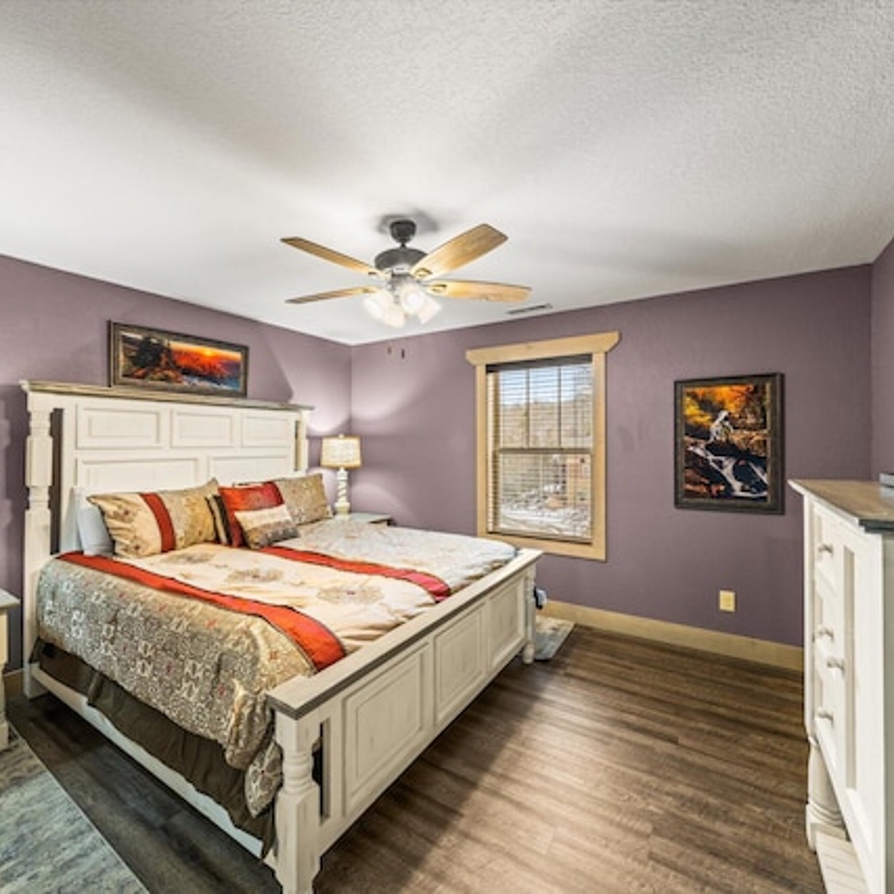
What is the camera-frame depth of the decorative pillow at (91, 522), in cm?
275.6
